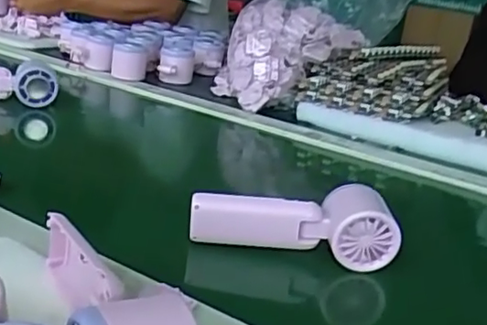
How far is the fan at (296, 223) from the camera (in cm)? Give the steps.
Endpoints: (192, 197), (402, 235)
Physical span ≈ 17.7 cm
Apparent span = sqrt((402 - 192)^2 + (235 - 197)^2) = 213 px
Focal length ≈ 620 px
Distance = focal length * physical span / apparent span = 620 * 17.7 / 213 = 51.5 cm
